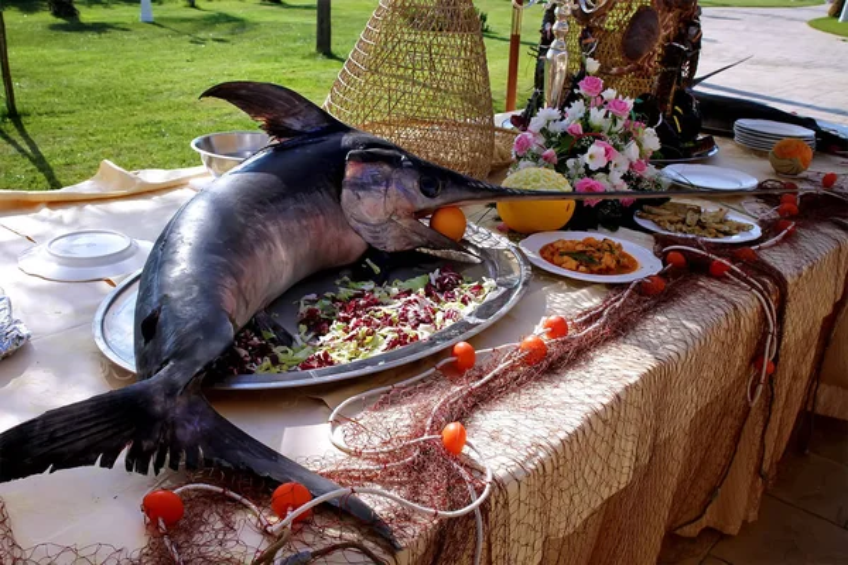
Operator: At what distance from the camera does the point at 112,201 appear?
Robot: 8.0 ft
Operator: Work out how much farther the flower arrangement near 592,141 lies from the camera than the white plate near 608,278 does.
Robot: 1.1 ft
Operator: Please report the distance between the lens and the point at 690,346.
Robot: 6.3 ft
